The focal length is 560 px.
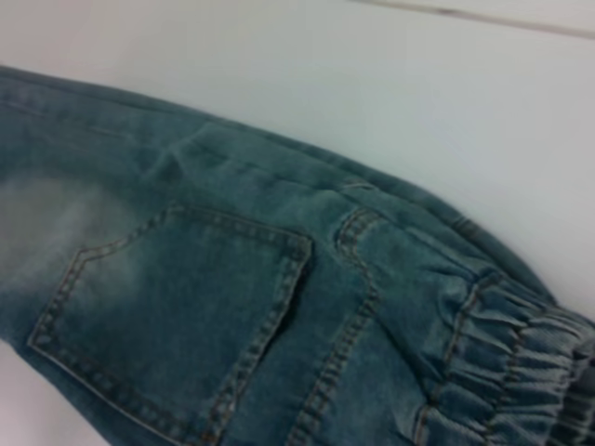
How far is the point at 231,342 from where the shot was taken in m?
0.29

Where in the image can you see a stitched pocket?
(176, 315)

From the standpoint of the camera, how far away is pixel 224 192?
0.33m

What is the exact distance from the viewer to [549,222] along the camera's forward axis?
277 millimetres

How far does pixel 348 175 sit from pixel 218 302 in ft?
0.33

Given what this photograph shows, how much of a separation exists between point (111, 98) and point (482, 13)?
0.25m

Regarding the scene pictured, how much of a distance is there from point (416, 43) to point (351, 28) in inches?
1.81

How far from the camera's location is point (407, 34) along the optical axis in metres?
0.35

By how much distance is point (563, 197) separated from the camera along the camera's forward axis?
279 millimetres

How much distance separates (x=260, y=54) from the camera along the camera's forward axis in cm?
38.0

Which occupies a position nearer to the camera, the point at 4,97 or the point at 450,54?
the point at 450,54

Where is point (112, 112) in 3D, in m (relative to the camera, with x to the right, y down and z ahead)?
(-0.129, -0.076, 0.385)

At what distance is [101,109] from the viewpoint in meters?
0.39

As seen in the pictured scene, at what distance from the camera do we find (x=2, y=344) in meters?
0.34

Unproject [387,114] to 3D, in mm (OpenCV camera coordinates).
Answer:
(49, -64, 330)

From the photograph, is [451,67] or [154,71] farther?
[154,71]
